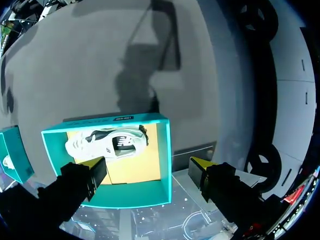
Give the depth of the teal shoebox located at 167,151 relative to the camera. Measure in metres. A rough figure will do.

Depth: 0.29 m.

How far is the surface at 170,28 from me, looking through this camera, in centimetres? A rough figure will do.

The surface at 170,28 sits about 35 cm away.

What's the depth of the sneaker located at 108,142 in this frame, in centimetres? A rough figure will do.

Maybe 28 cm.

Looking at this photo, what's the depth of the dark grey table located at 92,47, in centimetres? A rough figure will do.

About 30 cm from the camera.

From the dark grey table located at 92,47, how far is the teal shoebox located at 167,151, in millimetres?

Just about 432 mm.

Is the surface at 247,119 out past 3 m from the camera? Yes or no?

no

